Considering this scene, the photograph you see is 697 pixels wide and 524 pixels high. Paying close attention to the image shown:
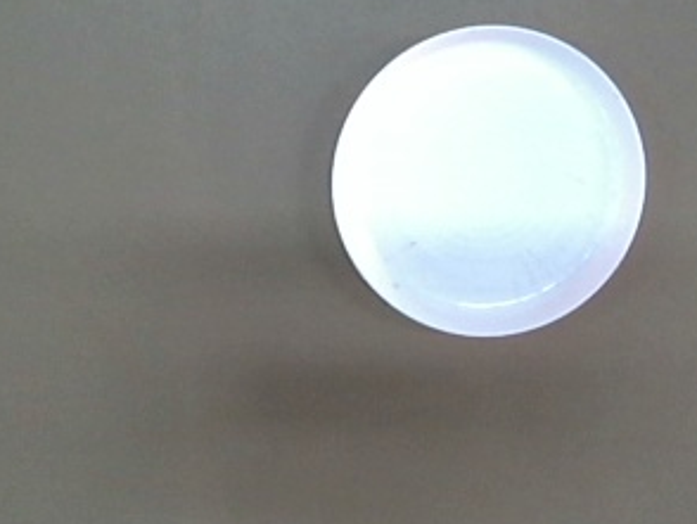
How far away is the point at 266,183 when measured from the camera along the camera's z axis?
559 millimetres

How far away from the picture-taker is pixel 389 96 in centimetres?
53.8

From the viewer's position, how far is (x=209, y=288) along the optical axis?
0.57 m

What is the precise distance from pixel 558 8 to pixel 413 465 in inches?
11.77

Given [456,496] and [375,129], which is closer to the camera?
[375,129]

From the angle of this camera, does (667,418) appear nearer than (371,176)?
No

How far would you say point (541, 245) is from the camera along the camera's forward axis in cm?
55.8

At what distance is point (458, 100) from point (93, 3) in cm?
22.2

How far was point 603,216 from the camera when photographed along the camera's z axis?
0.55m

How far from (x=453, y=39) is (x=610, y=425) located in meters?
0.26

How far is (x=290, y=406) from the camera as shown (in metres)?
0.59

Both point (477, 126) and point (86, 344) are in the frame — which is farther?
point (86, 344)

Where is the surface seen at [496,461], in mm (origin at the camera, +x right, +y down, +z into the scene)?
(96, 129, 595)

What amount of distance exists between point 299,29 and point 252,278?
154 mm

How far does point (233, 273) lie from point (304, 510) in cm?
16.5

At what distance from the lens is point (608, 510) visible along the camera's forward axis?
1.971 ft

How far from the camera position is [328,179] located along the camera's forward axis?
1.831 feet

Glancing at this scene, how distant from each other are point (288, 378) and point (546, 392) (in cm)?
16.5

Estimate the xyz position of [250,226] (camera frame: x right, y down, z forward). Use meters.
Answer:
(-0.060, -0.022, 0.565)

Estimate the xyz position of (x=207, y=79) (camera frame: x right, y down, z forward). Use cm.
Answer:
(-8.4, -10.9, 54.6)

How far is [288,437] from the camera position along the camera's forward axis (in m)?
0.59
